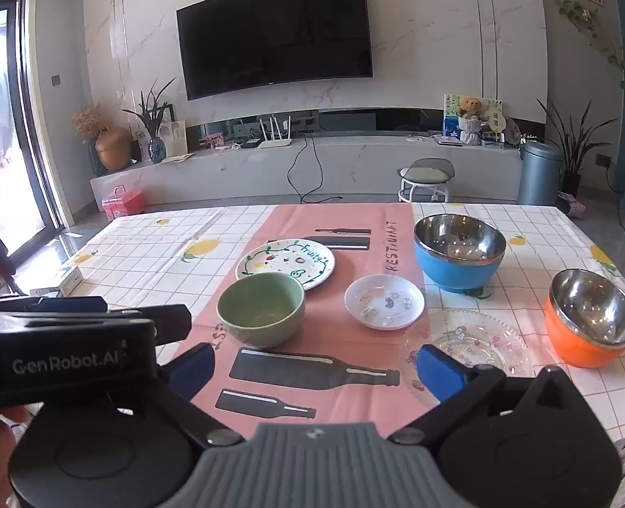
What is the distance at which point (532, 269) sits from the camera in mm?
412

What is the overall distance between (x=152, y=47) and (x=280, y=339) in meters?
2.423

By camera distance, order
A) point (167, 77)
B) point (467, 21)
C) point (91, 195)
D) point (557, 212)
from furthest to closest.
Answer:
point (91, 195) > point (167, 77) > point (467, 21) > point (557, 212)

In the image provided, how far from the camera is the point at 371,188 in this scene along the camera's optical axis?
179.3cm

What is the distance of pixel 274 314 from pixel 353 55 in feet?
5.642

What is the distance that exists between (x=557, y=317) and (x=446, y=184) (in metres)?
1.345

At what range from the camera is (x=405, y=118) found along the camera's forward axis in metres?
1.804

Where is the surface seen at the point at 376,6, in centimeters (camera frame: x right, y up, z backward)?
(36.7, 148.3, -142.6)

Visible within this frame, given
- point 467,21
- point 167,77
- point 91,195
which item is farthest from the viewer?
point 91,195

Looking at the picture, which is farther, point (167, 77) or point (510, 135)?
point (167, 77)

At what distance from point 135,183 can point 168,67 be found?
2.904 feet

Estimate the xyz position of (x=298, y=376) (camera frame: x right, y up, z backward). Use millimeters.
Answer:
(-15, -124, -305)

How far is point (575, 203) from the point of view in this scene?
1366 millimetres

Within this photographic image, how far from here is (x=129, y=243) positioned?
629 mm

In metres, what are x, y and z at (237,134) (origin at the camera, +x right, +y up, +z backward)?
(-0.513, 0.826, -2.022)

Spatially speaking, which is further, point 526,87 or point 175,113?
point 175,113

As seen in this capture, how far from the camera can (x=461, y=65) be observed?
1511mm

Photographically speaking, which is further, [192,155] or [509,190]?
[192,155]

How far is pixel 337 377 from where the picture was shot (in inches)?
11.72

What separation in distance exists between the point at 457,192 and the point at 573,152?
89.4 cm

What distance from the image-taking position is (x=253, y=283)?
0.379 meters

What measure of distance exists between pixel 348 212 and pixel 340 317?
30.9cm

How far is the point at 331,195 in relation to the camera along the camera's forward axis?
6.022 feet
